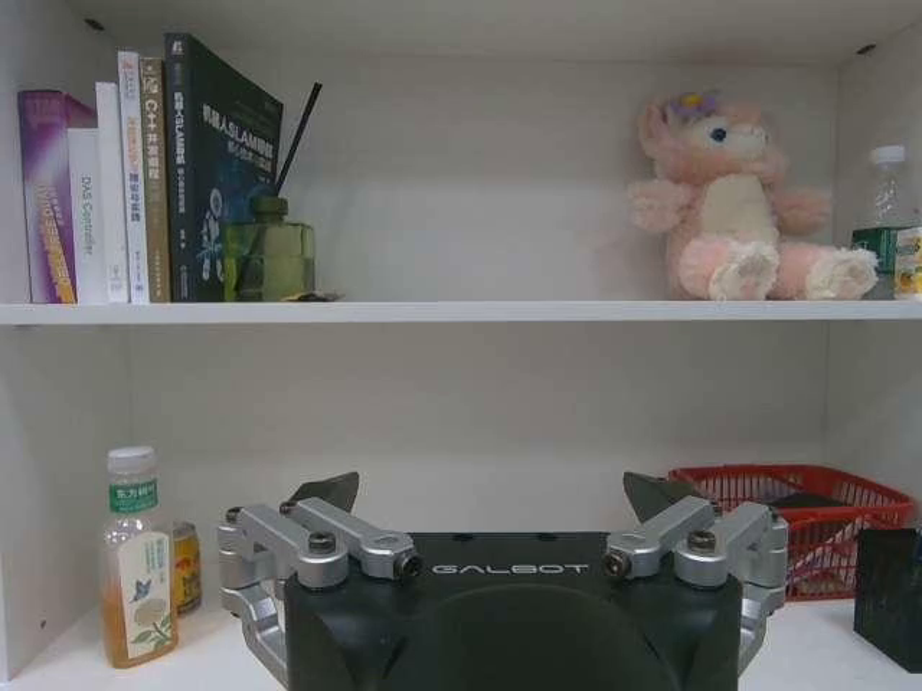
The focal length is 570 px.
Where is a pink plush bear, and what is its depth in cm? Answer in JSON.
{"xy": [718, 200], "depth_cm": 66.8}
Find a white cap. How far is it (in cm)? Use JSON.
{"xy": [133, 459], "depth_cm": 54.3}
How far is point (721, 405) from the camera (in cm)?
80.6
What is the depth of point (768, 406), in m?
0.811
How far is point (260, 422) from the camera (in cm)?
76.1
